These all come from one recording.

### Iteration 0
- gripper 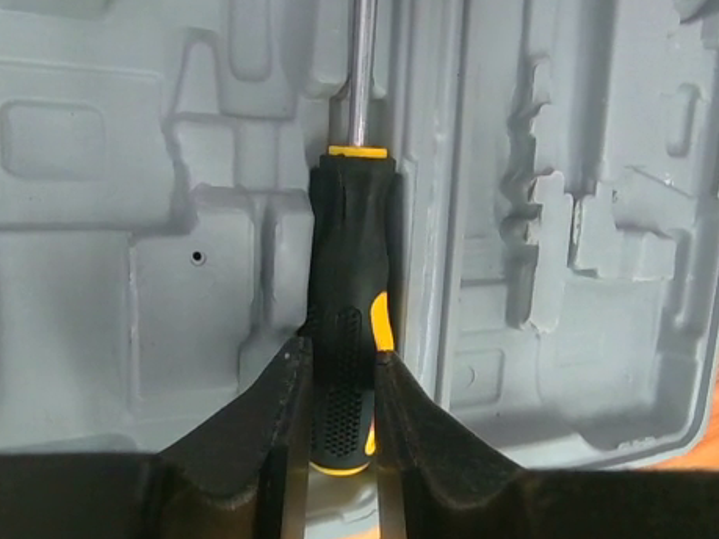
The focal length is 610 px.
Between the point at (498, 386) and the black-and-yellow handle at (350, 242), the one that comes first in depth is the black-and-yellow handle at (350, 242).
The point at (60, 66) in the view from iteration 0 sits 128 mm from the camera.

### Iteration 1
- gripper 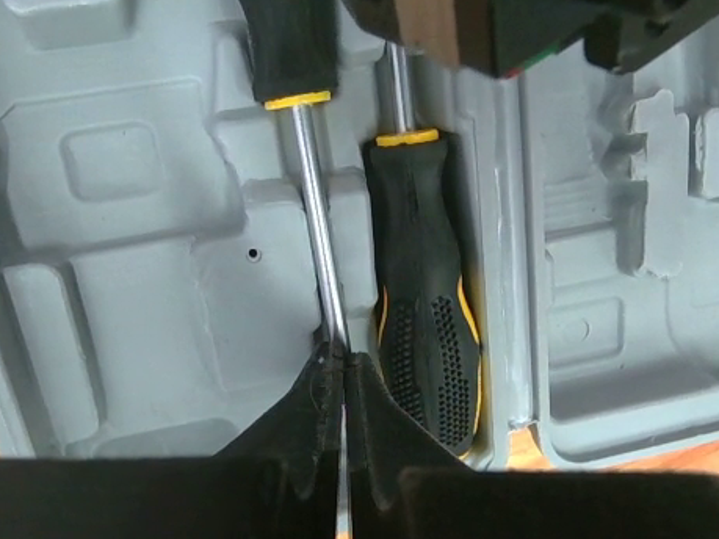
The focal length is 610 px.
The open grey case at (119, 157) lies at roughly 137 mm from the camera.

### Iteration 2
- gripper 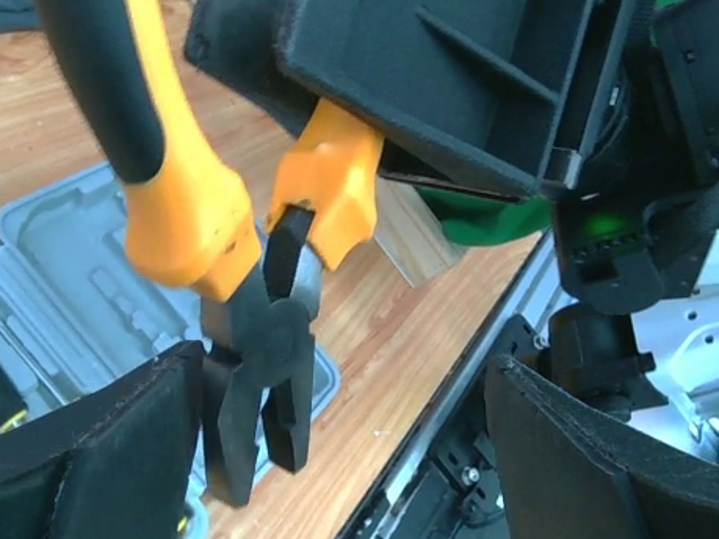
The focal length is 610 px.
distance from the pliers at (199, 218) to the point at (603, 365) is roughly 378 mm
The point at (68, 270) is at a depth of 341 mm.
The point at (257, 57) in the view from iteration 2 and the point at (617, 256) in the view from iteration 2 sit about 196 mm from each other.

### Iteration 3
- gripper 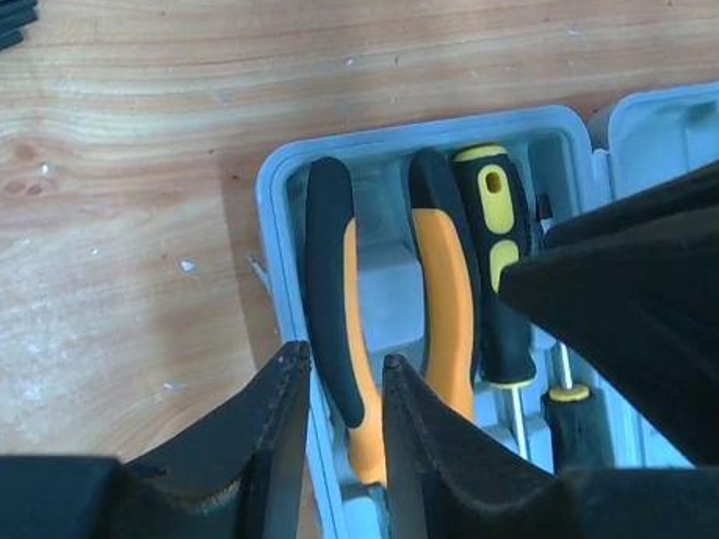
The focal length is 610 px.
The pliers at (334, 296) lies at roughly 181 mm from the camera.

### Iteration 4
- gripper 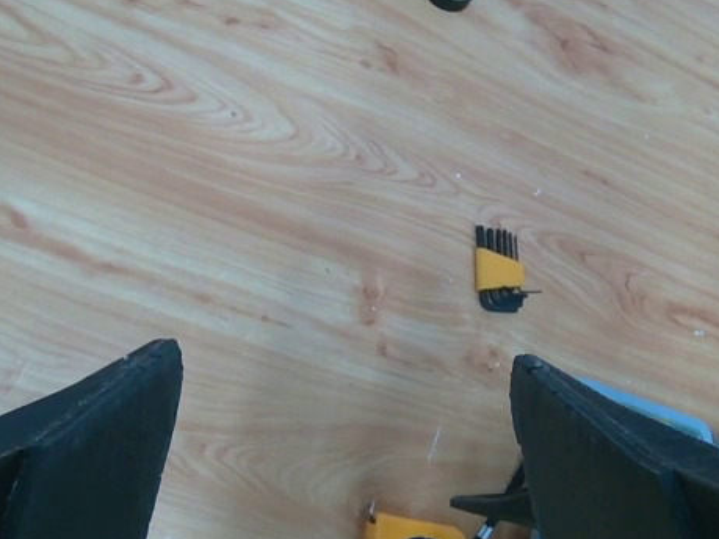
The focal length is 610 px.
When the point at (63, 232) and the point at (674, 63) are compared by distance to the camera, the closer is the point at (63, 232).

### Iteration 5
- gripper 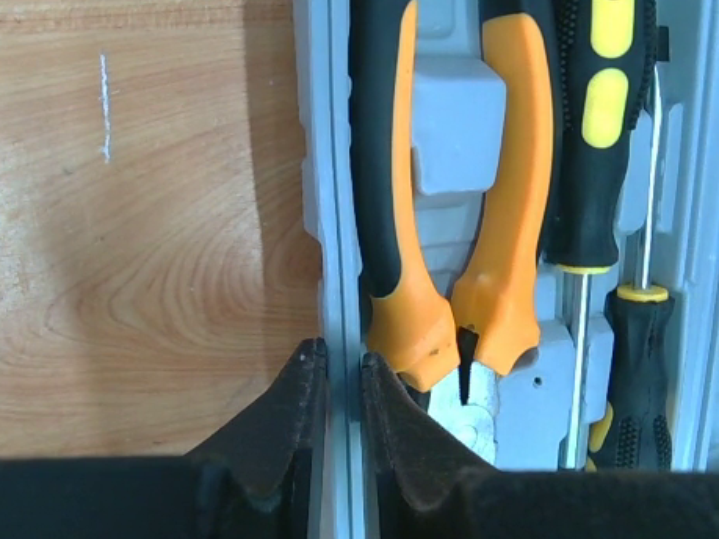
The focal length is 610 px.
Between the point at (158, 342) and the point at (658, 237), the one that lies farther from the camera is the point at (658, 237).
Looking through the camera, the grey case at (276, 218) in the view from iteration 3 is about 183 mm away.
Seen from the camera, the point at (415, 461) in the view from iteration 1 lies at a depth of 82 mm.
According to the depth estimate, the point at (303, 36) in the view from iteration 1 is 123 mm from the camera.
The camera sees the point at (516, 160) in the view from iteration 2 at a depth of 151 mm.
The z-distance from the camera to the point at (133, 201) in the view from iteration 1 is 141 mm.
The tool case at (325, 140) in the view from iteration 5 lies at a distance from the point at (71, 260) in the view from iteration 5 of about 63 mm.
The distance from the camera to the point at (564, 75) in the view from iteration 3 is 242 mm.
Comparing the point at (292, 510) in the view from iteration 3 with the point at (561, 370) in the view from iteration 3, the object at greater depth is the point at (561, 370) in the view from iteration 3.
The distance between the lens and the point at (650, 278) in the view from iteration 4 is 466 mm.
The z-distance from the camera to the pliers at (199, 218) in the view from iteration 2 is 98 mm.
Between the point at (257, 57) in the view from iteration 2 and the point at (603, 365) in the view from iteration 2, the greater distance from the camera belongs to the point at (603, 365) in the view from iteration 2.
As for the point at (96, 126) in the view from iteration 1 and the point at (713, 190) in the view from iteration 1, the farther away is the point at (713, 190) in the view from iteration 1.
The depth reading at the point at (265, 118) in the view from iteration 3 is 204 mm.
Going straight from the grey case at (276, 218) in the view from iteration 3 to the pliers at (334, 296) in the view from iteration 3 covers 29 mm.
